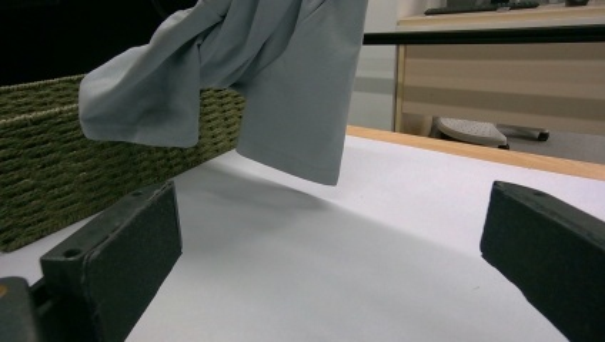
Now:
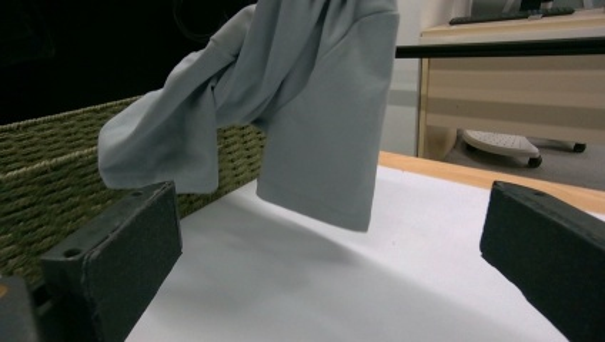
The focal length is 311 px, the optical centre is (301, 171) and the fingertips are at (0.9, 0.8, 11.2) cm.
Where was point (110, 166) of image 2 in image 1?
[92, 116]
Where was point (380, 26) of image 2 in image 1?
out of view
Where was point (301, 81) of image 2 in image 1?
[282, 44]
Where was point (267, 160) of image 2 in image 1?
[247, 119]
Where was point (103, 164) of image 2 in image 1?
[84, 115]
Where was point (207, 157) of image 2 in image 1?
[189, 112]
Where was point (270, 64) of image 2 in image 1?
[254, 26]
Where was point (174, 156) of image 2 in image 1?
[157, 110]
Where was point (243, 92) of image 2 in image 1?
[227, 52]
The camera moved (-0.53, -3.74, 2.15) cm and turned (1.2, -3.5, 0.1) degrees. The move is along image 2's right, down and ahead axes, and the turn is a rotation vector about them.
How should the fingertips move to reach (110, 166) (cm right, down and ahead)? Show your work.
In image 1: (92, 116)
Lens distortion: small
Without the rotation = (92, 116) rotated by (-1.2, 3.5, -0.1) degrees = (119, 125)
Parallax in y = 125 - 166 = -41 px
Pixels from centre = 125 - 171 = -46 px
Depth = (focal length * move down - pixels from centre * move ahead) / parallax = (311 * (-3.74) - (-46) * 2.15) / (-41) = (-1163.14 - (-98.9)) / (-41) = -1064.24 / (-41) = 26.0 cm
Right of the camera = (x - centre x) * depth / focal length = (110 - 301) * 26.0 / 311 = -16.0 cm
Down from the camera = (y - centre y) * depth / focal length = (166 - 171) * 26.0 / 311 = -0.4 cm
Offset = (right, down, depth) - fingertips = (-16.0, -0.4, 26.0) - (0.9, 0.8, 11.2) = (-16.9, -1.2, 14.8) cm
Between the fingers? no
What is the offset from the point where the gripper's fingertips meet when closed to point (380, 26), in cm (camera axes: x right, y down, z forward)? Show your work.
In image 1: out of view, so can't triangulate
Depth by eye: about 22.4 cm
Right of the camera: about 5.7 cm
Down from the camera: about -10.6 cm
Offset = (right, down, depth) - fingertips = (5.7, -10.6, 22.4) - (0.9, 0.8, 11.2) = (4.8, -11.4, 11.2) cm
Between the fingers? no
